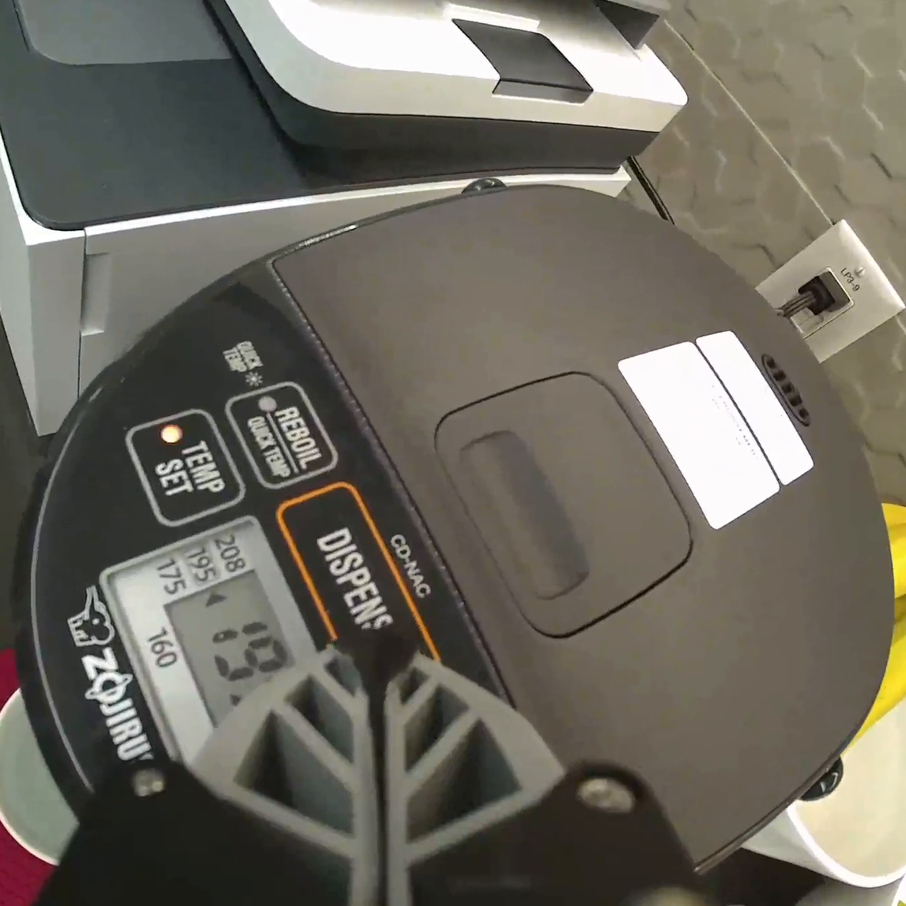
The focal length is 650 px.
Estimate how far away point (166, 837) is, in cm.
6.6
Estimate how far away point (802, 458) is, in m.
0.197
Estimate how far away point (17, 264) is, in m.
0.288
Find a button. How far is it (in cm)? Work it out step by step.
Pixel: (181, 458)
Endpoints: (143, 483), (227, 448)
Span in pixels = sqrt((227 - 143)**2 + (483 - 448)**2) = 91 px
True span ~ 1.8 cm
Depth = focal length * true span / span in pixels = 650 * 1.8 / 91 = 12.9 cm
